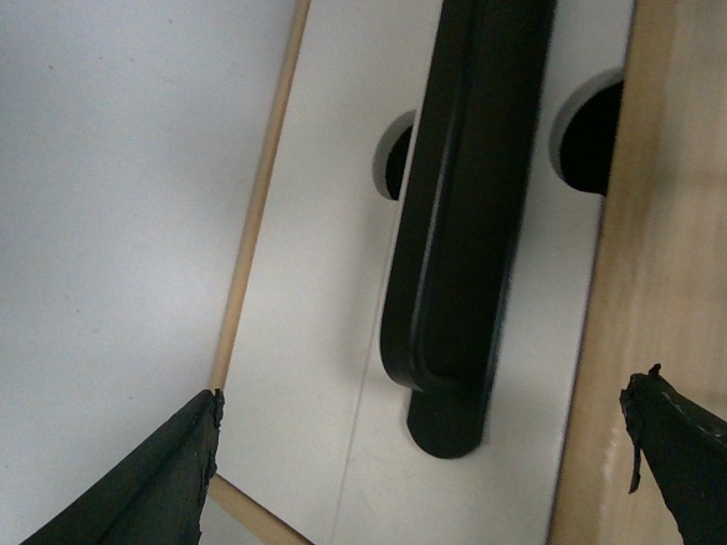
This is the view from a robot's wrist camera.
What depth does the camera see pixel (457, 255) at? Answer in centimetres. 14.8 centimetres
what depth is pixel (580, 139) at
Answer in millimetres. 158 millimetres
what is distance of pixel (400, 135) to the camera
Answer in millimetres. 216 millimetres
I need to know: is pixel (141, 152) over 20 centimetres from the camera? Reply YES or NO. YES
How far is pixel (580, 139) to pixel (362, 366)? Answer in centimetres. 11.3 centimetres
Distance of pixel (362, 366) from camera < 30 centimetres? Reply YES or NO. YES
